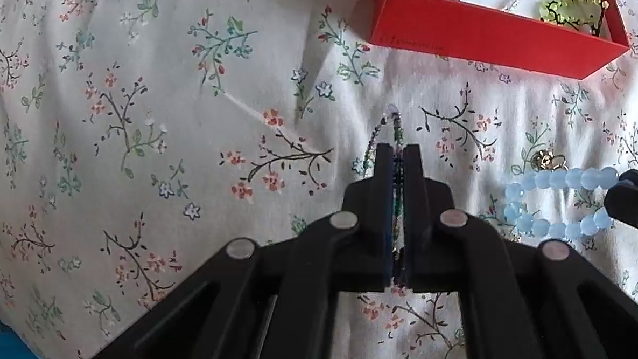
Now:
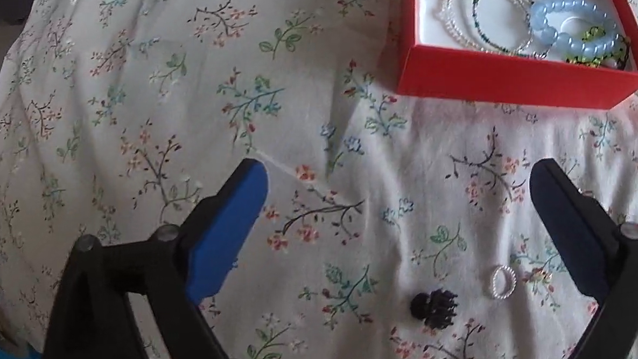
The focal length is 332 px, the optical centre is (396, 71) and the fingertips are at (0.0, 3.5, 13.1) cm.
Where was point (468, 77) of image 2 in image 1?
[444, 28]
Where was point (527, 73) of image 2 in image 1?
[504, 28]
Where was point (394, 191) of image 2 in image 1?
[363, 141]
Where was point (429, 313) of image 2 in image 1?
[398, 271]
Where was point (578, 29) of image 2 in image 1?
out of view
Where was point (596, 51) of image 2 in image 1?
[573, 16]
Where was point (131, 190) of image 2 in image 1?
[93, 136]
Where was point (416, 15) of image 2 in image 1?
out of view
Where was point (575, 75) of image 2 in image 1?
[551, 36]
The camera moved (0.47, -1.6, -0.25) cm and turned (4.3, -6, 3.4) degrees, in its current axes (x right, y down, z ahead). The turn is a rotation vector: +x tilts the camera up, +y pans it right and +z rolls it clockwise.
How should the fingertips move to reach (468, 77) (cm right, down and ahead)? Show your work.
In image 1: (444, 28)
Lens distortion: small
Without the rotation = (444, 28) rotated by (-4.3, 6, -3.4) degrees = (478, 49)
Parallax in y = 49 - 77 = -28 px
Pixels from centre = 49 - 71 = -22 px
Depth = (focal length * move down - pixels from centre * move ahead) / parallax = (332 * (-1.6) - (-22) * (-0.25)) / (-28) = (-531.2 - 5.5) / (-28) = -536.7 / (-28) = 19.2 cm
Right of the camera = (x - centre x) * depth / focal length = (468 - 396) * 19.2 / 332 = 4.2 cm
Down from the camera = (y - centre y) * depth / focal length = (77 - 71) * 19.2 / 332 = 0.3 cm
Offset = (right, down, depth) - fingertips = (4.2, 0.3, 19.2) - (0.0, 3.5, 13.1) = (4.2, -3.2, 6.1) cm
Between the fingers? no
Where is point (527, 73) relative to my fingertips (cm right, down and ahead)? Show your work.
In image 1: (504, 28)
Lens distortion: small
Without the rotation = (504, 28) rotated by (-4.3, 6, -3.4) degrees = (541, 44)
Parallax in y = 44 - 73 = -29 px
Pixels from centre = 44 - 71 = -27 px
Depth = (focal length * move down - pixels from centre * move ahead) / parallax = (332 * (-1.6) - (-27) * (-0.25)) / (-29) = (-531.2 - 6.75) / (-29) = -537.95 / (-29) = 18.6 cm
Right of the camera ≈ 7.8 cm
Down from the camera ≈ 0.1 cm
Offset = (right, down, depth) - fingertips = (7.8, 0.1, 18.6) - (0.0, 3.5, 13.1) = (7.8, -3.4, 5.5) cm
Between the fingers? no
